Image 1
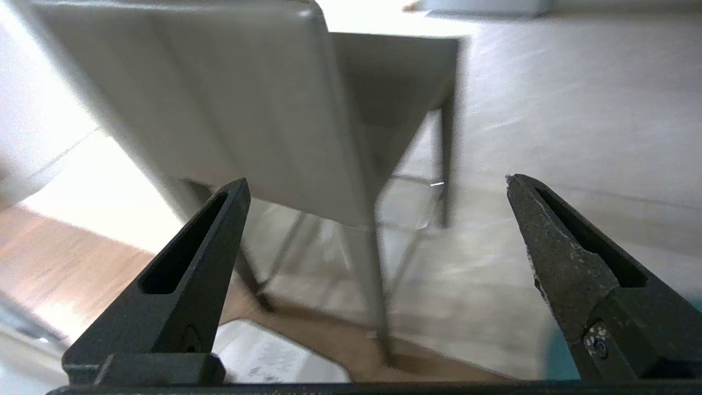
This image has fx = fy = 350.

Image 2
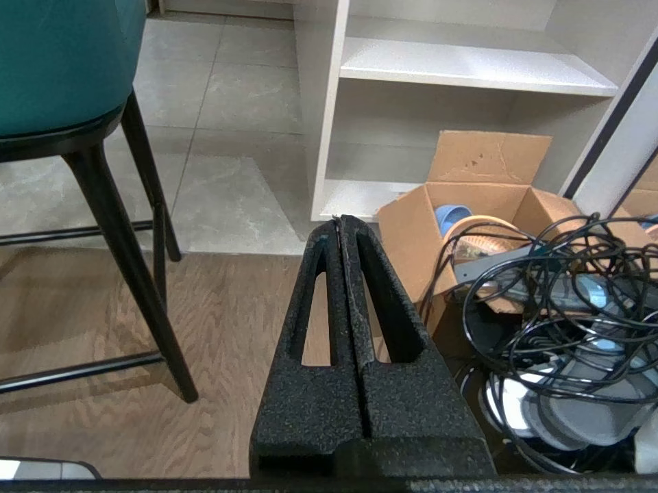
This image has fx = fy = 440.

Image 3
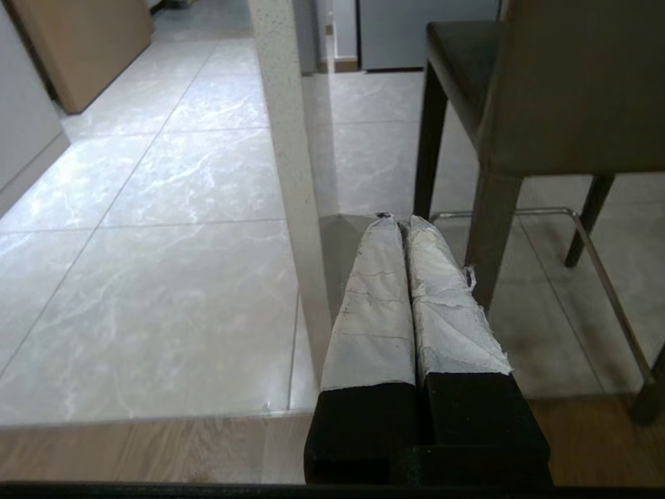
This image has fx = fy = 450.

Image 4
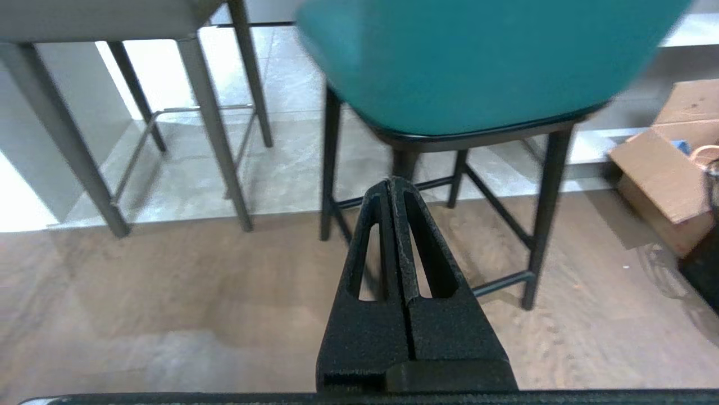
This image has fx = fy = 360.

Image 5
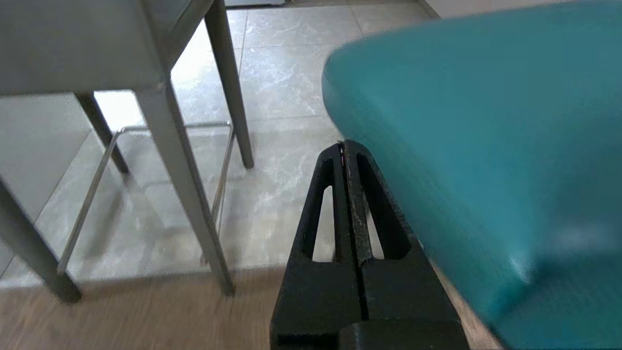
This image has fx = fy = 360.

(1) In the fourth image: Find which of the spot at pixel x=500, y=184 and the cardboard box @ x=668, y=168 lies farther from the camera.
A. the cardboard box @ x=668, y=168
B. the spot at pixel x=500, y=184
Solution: B
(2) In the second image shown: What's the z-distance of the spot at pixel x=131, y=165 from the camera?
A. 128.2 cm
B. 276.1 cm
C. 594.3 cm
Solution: A
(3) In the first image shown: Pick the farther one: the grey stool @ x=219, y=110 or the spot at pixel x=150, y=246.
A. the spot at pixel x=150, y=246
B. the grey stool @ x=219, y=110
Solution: A
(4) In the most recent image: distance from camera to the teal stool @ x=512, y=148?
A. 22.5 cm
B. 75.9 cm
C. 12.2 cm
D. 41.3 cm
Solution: A
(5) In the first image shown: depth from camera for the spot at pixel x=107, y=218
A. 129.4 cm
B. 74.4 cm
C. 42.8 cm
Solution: A
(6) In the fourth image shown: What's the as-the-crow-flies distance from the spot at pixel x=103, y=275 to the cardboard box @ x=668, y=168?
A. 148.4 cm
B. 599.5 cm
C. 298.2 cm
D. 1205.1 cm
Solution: A
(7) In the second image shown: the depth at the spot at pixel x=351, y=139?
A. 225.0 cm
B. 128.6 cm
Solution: B
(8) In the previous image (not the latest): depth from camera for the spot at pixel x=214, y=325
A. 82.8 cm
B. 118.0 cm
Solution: A
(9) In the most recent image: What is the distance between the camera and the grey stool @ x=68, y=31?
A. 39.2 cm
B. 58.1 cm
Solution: A
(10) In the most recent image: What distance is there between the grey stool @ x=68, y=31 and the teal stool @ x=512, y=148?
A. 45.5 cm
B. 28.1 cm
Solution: A
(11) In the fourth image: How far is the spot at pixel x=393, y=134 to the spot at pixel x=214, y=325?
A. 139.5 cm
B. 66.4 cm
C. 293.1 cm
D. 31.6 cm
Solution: B
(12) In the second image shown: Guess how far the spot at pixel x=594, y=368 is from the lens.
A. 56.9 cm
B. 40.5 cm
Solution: A
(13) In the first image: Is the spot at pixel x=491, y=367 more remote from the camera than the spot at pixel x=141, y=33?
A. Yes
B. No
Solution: A
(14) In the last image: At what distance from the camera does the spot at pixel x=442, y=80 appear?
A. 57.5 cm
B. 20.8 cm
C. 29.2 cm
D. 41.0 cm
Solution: C
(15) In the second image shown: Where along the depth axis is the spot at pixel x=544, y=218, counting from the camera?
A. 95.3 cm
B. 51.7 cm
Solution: A
